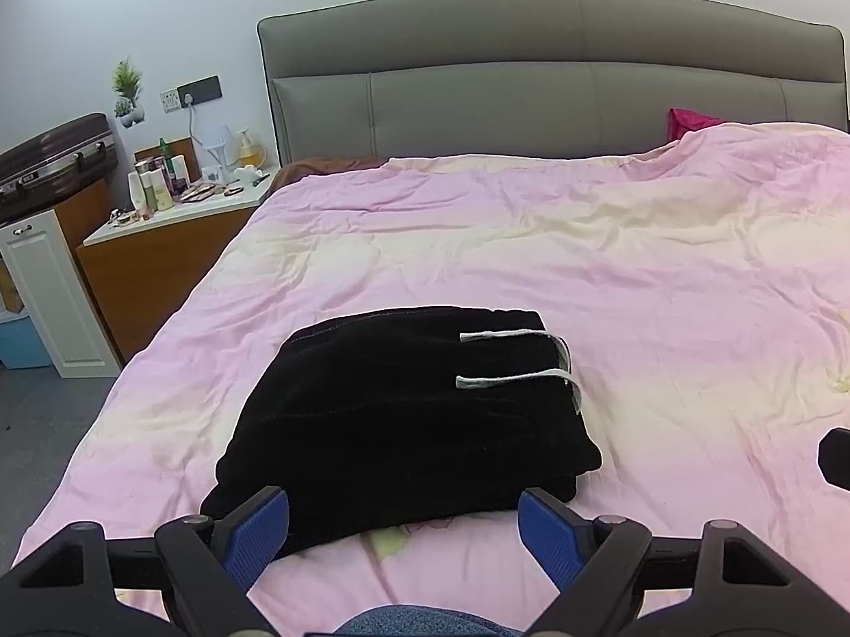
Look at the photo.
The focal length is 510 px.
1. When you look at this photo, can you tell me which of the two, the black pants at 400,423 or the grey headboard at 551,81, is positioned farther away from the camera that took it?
the grey headboard
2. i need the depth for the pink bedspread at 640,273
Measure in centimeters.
72.6 centimeters
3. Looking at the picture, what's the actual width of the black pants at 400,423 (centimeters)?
33.8 centimeters
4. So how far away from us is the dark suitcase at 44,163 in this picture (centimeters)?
133.5 centimeters
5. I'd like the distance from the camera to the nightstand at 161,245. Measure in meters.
1.449 meters
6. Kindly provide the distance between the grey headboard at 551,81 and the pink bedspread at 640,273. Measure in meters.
0.835 meters
